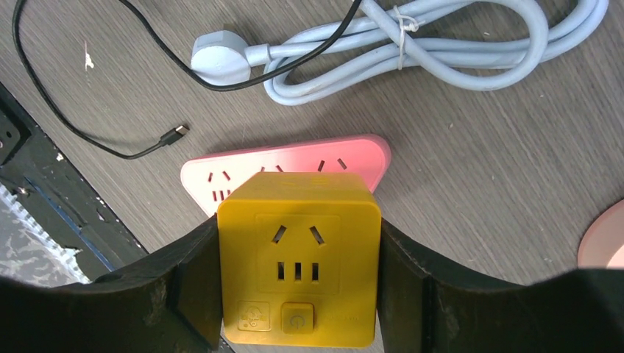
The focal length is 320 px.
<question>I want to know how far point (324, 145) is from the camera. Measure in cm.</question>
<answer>19.8 cm</answer>
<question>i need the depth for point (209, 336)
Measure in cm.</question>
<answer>10.4 cm</answer>
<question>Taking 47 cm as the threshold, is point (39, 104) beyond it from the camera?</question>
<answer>no</answer>
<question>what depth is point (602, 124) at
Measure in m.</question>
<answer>0.179 m</answer>
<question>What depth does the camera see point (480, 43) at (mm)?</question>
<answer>174 mm</answer>
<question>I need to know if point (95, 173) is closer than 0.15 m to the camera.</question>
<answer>no</answer>
